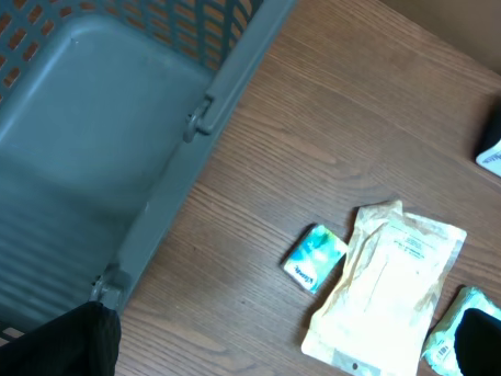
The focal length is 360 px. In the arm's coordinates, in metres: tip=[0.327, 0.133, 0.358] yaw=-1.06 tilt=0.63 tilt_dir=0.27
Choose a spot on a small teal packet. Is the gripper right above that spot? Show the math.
Small teal packet: pixel (319, 251)
Going straight down, the gripper lands at: (233, 268)
Gap right in the image ≈ 0.104 m
Gap up in the image ≈ 0.022 m
Image right, in the arm's axes = (cos(yaw), sin(yaw)) = (cos(-1.06), sin(-1.06)) = (0.489, -0.872)
Image up, in the arm's axes = (-sin(yaw), cos(yaw)) = (0.872, 0.489)
Move = gap right × image right + gap up × image up = 0.104 × (0.489, -0.872) + 0.022 × (0.872, 0.489) = (0.070, -0.080) m
New position = tip + move = (0.327, 0.133) + (0.070, -0.080) = (0.397, 0.053) m
Length of the move = √(0.070² + (-0.080)²) = 0.106 m
Lined up (within 0.02 m)? 0.106 ≥ 0.02, so no
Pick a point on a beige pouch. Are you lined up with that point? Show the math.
Beige pouch: pixel (371, 322)
Going straight down, the gripper lands at: (233, 268)
Gap right in the image ≈ 0.168 m
Gap up in the image ≈ -0.064 m
Image right, in the arm's axes = (cos(yaw), sin(yaw)) = (cos(-1.06), sin(-1.06)) = (0.489, -0.872)
Image up, in the arm's axes = (-sin(yaw), cos(yaw)) = (0.872, 0.489)
Move = gap right × image right + gap up × image up = 0.168 × (0.489, -0.872) + (-0.064) × (0.872, 0.489) = (0.026, -0.178) m
New position = tip + move = (0.327, 0.133) + (0.026, -0.178) = (0.353, -0.045) m
Length of the move = √(0.026² + (-0.178)²) = 0.180 m
Lined up (within 0.02 m)? 0.180 ≥ 0.02, so no
